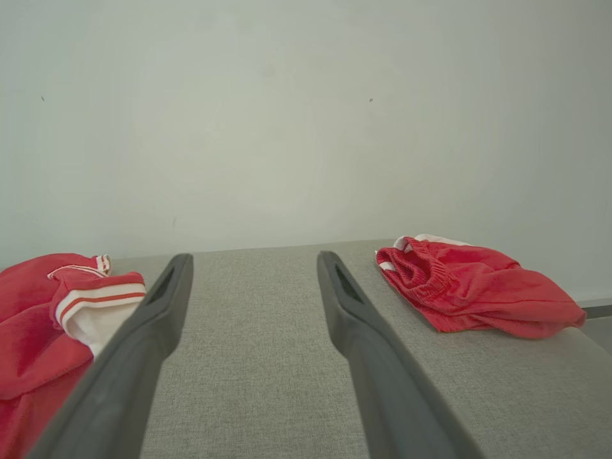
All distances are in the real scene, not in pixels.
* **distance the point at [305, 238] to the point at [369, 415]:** 582mm
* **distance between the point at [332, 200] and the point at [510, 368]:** 419mm
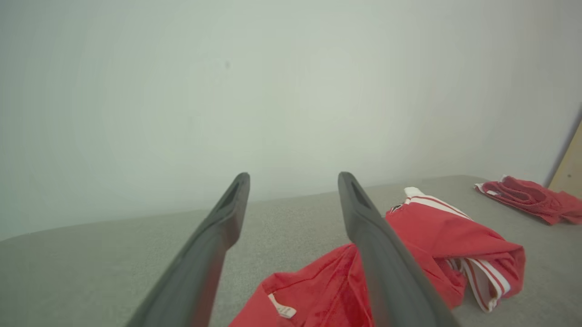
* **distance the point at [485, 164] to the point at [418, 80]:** 514mm
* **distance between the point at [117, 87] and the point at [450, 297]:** 594mm
